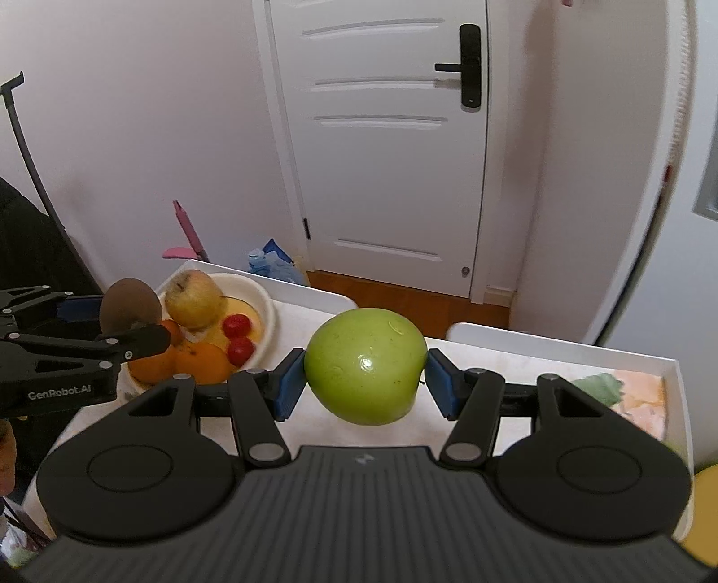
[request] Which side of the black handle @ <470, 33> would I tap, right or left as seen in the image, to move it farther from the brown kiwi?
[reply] left
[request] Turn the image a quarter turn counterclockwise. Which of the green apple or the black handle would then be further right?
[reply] the green apple
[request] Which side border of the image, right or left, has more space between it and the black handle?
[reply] left
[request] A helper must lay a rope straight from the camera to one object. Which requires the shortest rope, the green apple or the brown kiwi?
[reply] the green apple
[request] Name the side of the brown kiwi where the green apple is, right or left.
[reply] right
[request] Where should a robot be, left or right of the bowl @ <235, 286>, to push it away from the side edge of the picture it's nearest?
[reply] left
